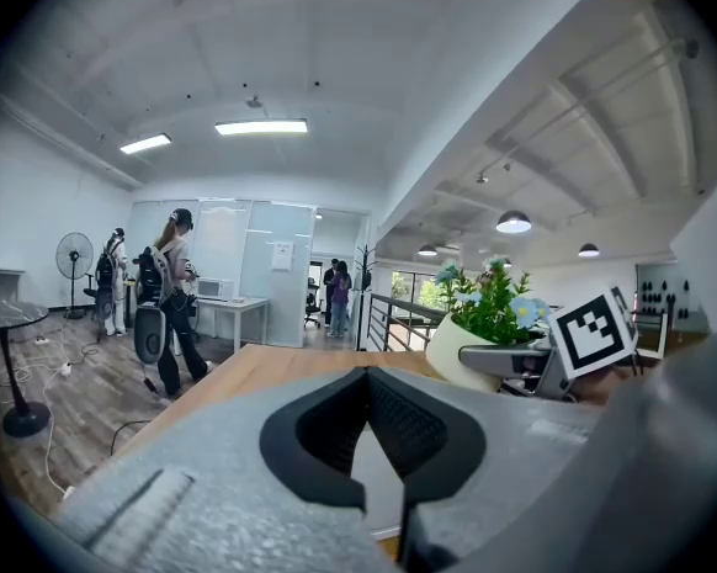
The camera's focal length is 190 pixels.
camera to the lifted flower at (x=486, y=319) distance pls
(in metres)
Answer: It's roughly 0.223 m from the lens.
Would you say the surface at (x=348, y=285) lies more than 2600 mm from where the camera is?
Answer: yes
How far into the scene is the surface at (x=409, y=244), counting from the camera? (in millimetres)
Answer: Approximately 5826 mm.
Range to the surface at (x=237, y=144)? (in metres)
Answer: I'd say 2.528 m.
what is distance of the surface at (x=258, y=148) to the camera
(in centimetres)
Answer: Looks like 265.9 cm.
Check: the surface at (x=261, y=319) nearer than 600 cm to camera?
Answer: yes
